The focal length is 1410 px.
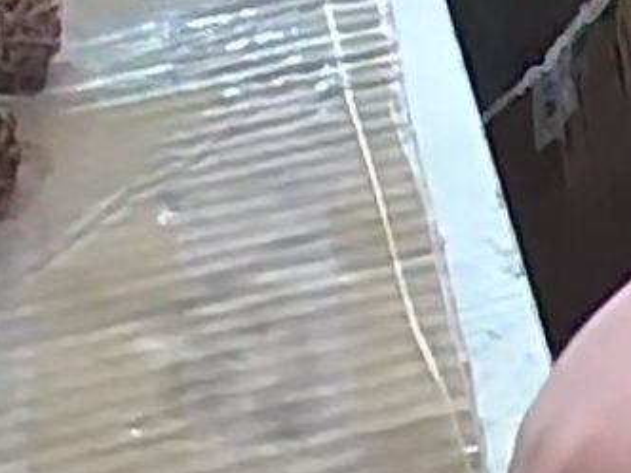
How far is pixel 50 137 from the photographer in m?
0.491

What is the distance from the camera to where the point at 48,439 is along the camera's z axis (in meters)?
0.420

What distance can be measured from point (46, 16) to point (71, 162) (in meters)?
0.052

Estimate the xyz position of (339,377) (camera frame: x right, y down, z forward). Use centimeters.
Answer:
(0.7, 4.0, 41.3)

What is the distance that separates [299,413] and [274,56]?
0.473 ft

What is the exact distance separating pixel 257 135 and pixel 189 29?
0.058m

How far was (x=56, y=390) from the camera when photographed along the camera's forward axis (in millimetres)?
428

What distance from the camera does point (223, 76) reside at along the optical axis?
498 mm

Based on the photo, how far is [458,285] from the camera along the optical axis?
1.402 ft

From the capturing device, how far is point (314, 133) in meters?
0.474

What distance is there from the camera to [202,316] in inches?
17.16

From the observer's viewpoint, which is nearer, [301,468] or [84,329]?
[301,468]

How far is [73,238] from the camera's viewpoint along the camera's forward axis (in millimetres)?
468

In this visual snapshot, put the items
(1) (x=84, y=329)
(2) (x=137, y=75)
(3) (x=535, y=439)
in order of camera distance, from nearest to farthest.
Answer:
(3) (x=535, y=439)
(1) (x=84, y=329)
(2) (x=137, y=75)

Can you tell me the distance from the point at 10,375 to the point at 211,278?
0.208ft

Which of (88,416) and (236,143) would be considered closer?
(88,416)

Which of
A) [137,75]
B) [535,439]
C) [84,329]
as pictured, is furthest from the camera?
[137,75]

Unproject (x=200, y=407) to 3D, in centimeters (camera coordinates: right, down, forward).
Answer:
(-3.2, 4.8, 41.6)

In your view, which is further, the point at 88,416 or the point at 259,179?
the point at 259,179

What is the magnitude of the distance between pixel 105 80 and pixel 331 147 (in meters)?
0.089

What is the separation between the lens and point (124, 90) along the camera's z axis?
0.503 meters

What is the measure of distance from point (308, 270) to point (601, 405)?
17.6 centimetres

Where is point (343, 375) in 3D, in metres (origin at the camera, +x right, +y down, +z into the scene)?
(0.008, 0.040, 0.413)
